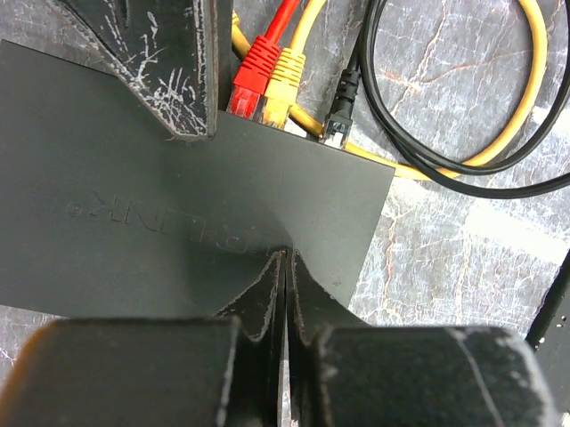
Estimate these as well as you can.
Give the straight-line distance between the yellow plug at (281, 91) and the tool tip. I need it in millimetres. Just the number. 73
